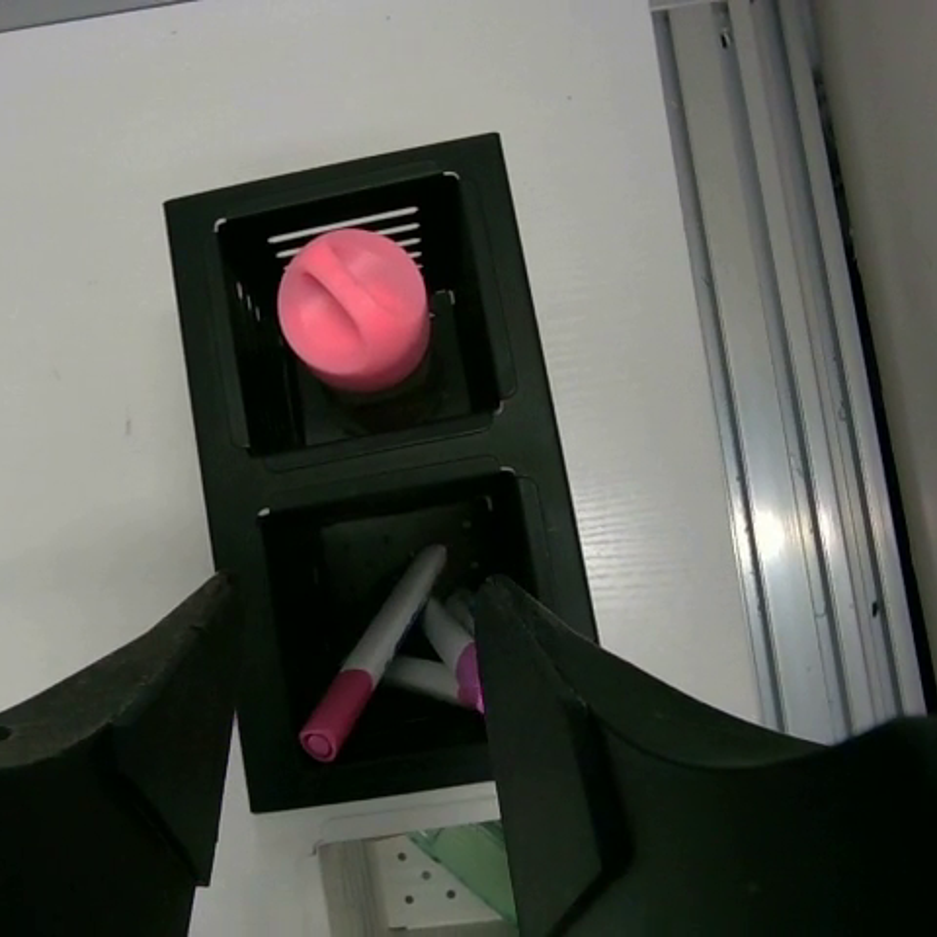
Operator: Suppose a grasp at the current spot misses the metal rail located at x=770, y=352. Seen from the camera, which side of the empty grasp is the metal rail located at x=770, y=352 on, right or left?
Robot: Right.
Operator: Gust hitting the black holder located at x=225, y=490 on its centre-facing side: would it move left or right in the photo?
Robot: Left.
